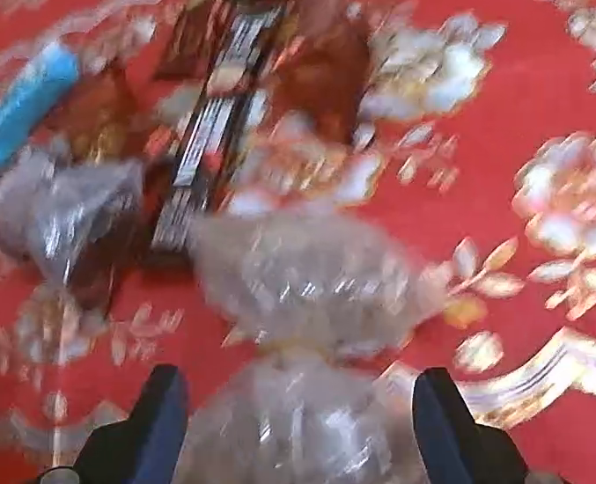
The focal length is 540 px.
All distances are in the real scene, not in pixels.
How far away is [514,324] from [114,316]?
0.466 feet

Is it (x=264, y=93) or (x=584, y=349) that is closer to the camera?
(x=584, y=349)

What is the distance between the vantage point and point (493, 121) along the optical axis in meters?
0.19

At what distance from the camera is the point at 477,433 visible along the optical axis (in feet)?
0.30

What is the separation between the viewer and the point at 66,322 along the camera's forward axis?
0.20 meters

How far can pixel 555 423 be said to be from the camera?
0.439 feet

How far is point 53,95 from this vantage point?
0.27 meters

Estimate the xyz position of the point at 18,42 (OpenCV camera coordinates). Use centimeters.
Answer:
(-20.1, -14.5, 33.5)

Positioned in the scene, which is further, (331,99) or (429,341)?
(331,99)

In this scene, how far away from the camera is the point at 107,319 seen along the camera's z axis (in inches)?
7.76

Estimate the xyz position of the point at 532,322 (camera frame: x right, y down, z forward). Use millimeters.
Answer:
(70, 24, 150)

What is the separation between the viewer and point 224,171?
209mm

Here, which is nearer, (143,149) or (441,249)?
(441,249)

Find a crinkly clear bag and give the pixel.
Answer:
[305,469]

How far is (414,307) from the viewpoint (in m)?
0.15

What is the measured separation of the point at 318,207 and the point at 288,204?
1.2cm

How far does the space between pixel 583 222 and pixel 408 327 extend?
6.8 cm
